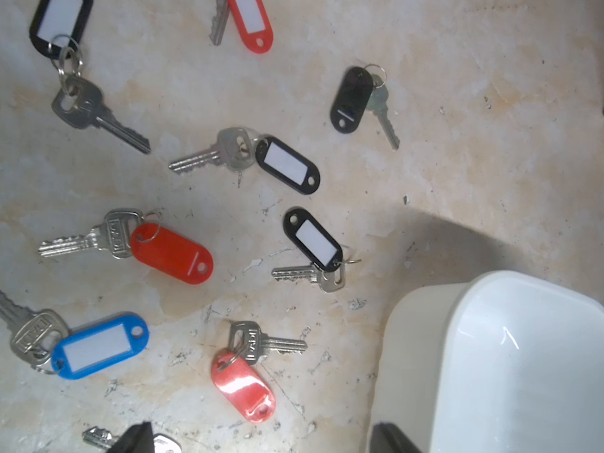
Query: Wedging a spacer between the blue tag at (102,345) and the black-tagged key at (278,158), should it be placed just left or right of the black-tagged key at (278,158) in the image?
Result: left
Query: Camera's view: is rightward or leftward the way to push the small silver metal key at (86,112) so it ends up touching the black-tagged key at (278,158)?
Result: rightward
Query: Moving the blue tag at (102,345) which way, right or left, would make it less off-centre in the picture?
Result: right
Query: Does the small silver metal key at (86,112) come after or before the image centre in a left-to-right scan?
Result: before
